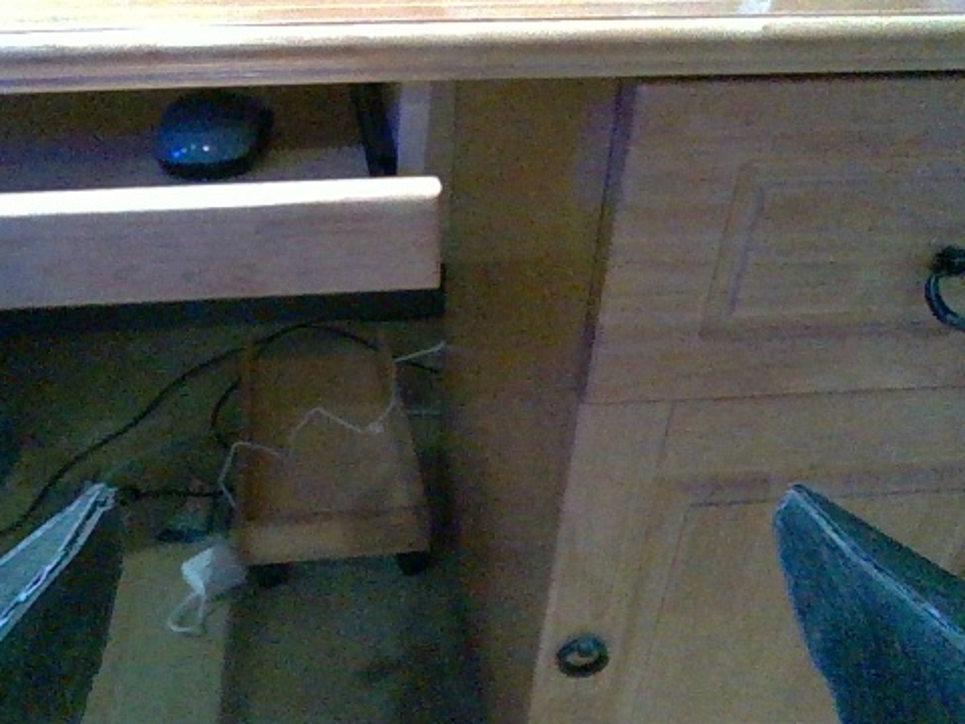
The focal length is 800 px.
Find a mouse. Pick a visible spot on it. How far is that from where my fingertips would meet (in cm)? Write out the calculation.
Where the fingertips would meet: pixel (439, 517), depth ~ 10.0 cm
Mouse: pixel (212, 135), depth ~ 37.2 cm
Ahead = object depth - fingertip depth = 37.2 - 10.0 = 27.2 cm
Right of the fingertips ~ -8.4 cm
Down from the fingertips ~ -11.6 cm
Distance = sqrt(ahead**2 + right**2 + down**2) = sqrt(27.2**2 + (-8.4)**2 + (-11.6)**2) = 30.7 cm
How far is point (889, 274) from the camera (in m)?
0.454
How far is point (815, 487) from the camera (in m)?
0.543
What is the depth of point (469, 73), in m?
0.360
